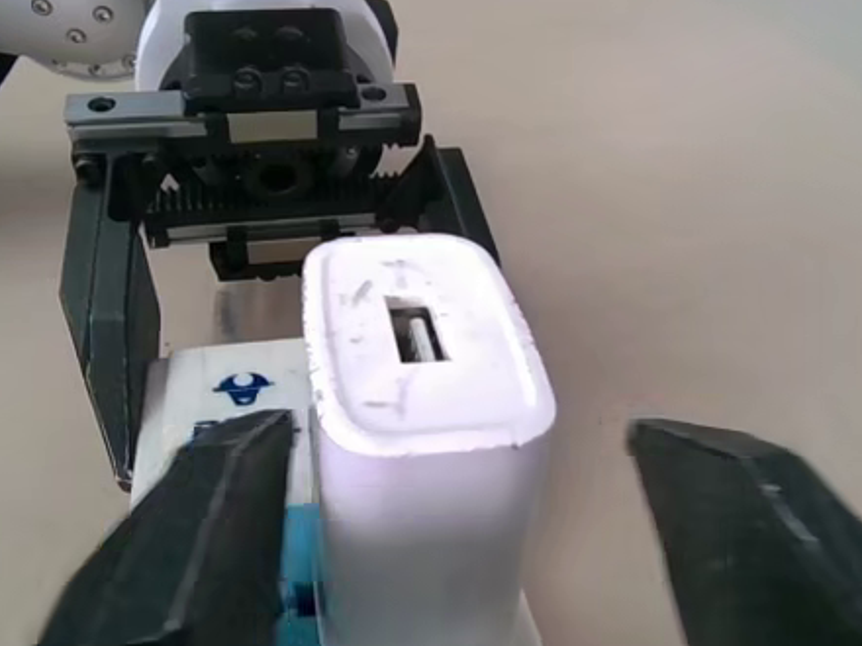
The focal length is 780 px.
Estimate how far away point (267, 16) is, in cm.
16.7
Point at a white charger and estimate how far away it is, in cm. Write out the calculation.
Pixel: (433, 392)
Endpoints: (318, 480), (545, 468)
Size in pixels = √((545 − 318)² + (480 − 468)²) = 227 px
Real size ≈ 2.6 cm
Distance = focal length × real size / size in pixels = 780 × 2.6 / 227 = 8.9 cm
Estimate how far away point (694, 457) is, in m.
0.087
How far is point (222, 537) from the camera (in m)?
0.069
